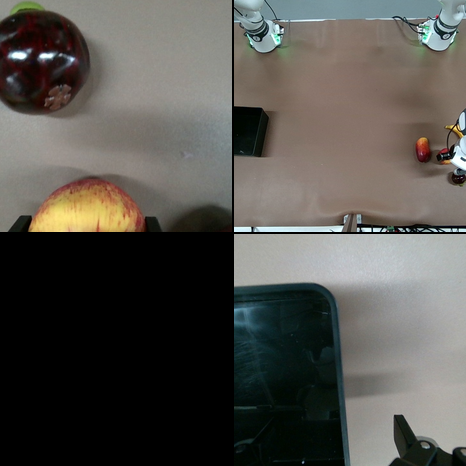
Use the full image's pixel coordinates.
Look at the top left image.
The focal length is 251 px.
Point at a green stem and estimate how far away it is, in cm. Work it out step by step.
Location: (27, 6)
Edges: (12, 8), (40, 4)
Size in pixels = sqrt((40 - 12)^2 + (8 - 4)^2) = 28 px
Actual size: about 1.6 cm
Distance from the camera = focal length * actual size / size in pixels = 251 * 1.6 / 28 = 14.3 cm
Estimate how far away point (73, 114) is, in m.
0.180
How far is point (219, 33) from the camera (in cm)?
17.5
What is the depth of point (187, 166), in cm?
18.5
